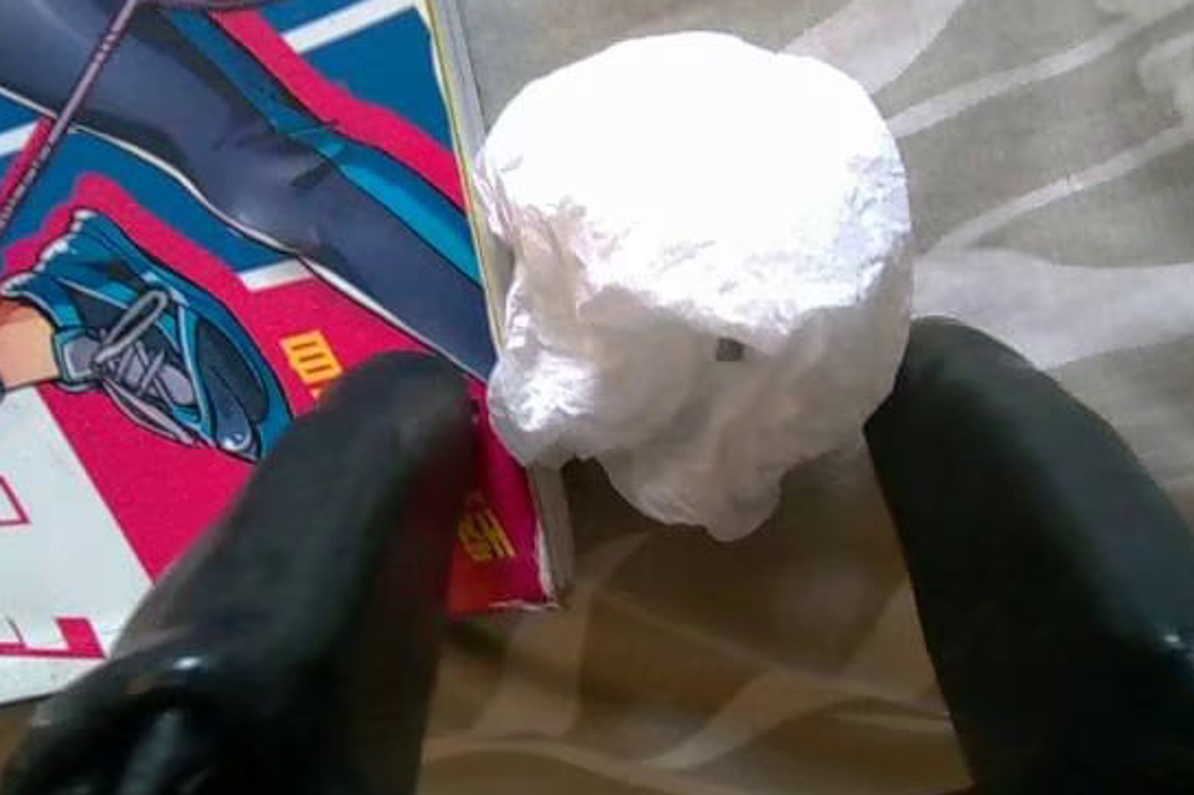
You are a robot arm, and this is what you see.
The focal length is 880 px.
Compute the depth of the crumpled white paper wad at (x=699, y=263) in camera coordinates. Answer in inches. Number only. 2.9
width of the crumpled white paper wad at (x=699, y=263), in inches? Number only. 1.6
